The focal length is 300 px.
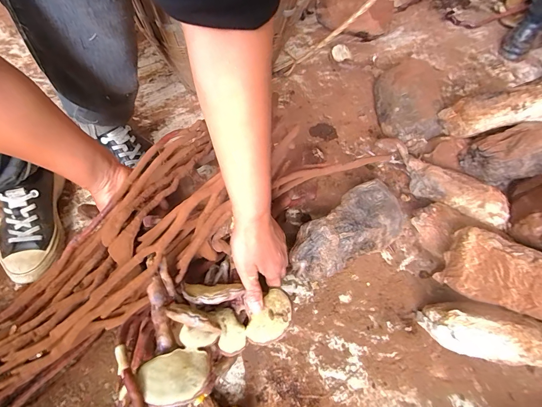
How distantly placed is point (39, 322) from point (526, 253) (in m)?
0.636

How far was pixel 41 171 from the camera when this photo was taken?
1.566 feet

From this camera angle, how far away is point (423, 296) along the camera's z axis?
20.14 inches

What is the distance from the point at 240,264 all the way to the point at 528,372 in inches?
18.00

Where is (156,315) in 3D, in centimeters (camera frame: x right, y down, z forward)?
(-12.9, 12.5, 33.0)

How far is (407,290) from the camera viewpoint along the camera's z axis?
1.694 ft

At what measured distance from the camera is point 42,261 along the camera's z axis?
43.4 centimetres

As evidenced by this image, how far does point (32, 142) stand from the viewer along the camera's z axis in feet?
0.912

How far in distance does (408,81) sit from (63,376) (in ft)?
2.654

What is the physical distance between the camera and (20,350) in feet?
1.025

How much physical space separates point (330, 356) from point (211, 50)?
0.423 meters

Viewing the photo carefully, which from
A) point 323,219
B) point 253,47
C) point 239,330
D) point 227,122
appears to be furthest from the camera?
point 323,219

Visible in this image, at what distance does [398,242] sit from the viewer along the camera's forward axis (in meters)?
0.566

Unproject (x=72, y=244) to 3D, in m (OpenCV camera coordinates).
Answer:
(-0.271, 0.055, 0.392)

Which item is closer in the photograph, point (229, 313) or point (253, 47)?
point (253, 47)

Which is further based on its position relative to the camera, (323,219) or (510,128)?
(510,128)

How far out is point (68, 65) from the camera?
36.4 cm

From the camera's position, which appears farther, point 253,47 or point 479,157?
point 479,157

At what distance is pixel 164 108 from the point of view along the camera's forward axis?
67.9 centimetres

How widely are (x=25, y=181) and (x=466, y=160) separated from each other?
0.744 m

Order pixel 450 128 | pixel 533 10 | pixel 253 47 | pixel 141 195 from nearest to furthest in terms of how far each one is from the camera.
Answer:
1. pixel 253 47
2. pixel 141 195
3. pixel 450 128
4. pixel 533 10

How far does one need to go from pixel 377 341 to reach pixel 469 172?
34.3cm

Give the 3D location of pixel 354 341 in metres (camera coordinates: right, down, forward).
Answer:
(0.121, 0.204, 0.464)
